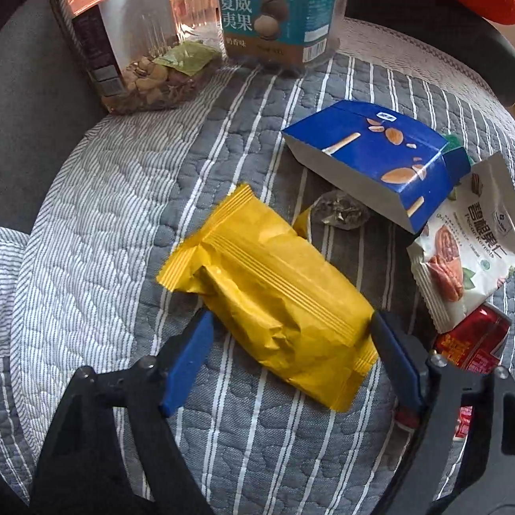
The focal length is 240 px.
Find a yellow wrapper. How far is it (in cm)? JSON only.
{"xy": [285, 304], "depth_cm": 10.7}
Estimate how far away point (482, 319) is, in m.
0.099
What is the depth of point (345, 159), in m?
0.118
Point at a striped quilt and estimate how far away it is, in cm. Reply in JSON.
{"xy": [142, 181], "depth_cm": 13.9}
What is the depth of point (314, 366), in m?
0.107
